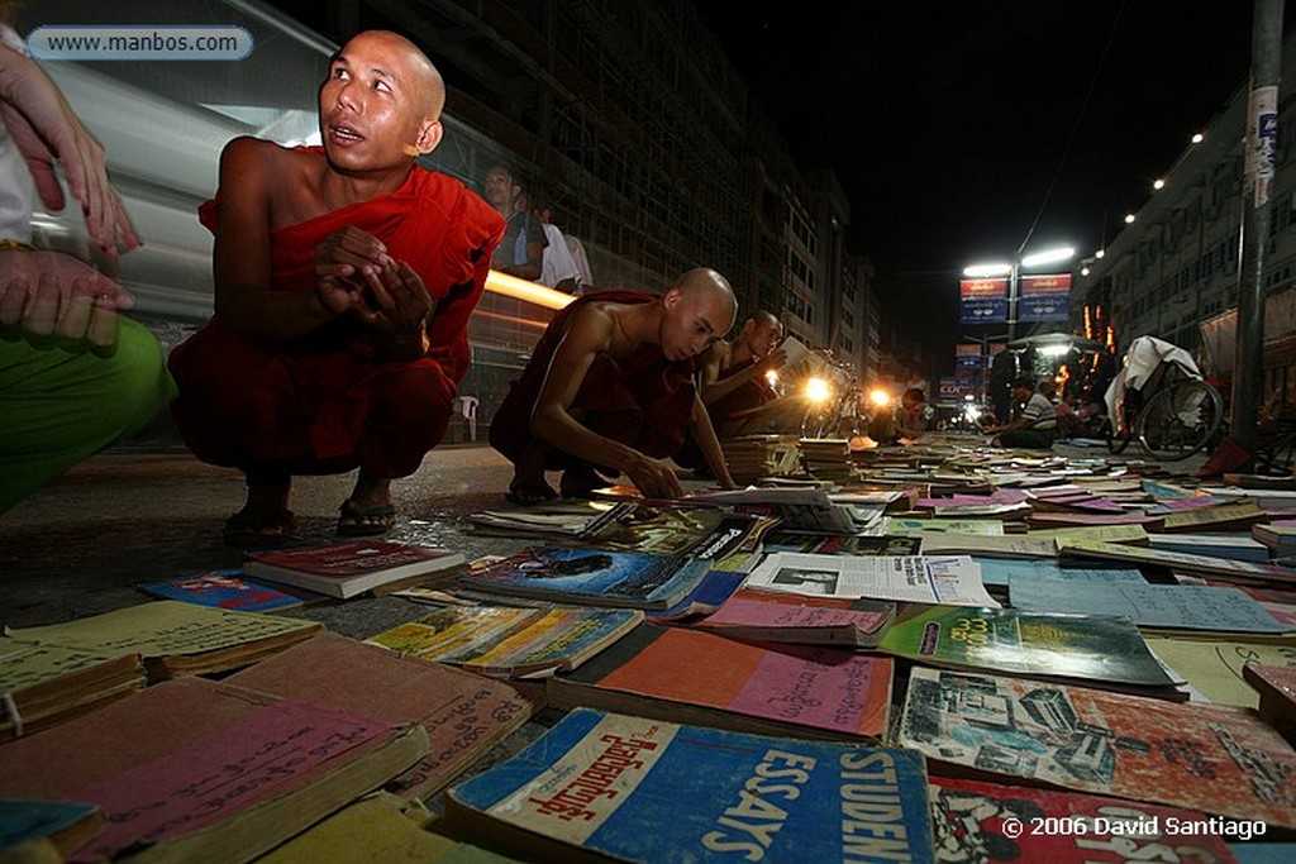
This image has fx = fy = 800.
- the handwritten burmese script book at (733, 685) real-world length (metres): 0.208
- max dimension of the green book cover at (1027, 645) (metres): 0.202
- est. length of the blue book cover at (592, 578) (metres): 0.221
